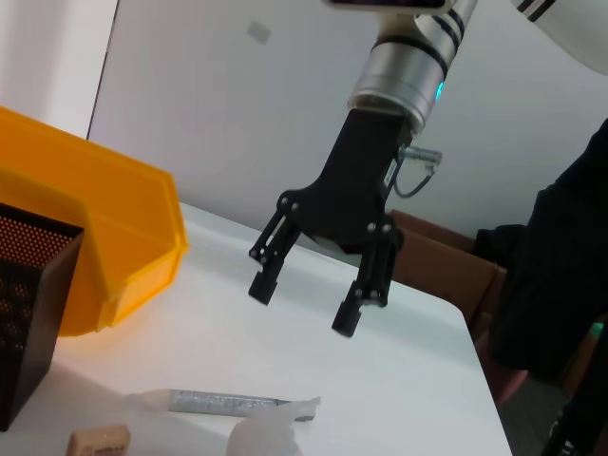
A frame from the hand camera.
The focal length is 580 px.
**Question:** What depth does the camera see the glue stick at (219, 404) at?
**Answer:** Approx. 41.9 cm

**Question:** What's the depth to point (316, 341)?
**Answer:** Approx. 57.9 cm

**Question:** i need the depth for point (511, 137)
**Answer:** Approx. 272.3 cm

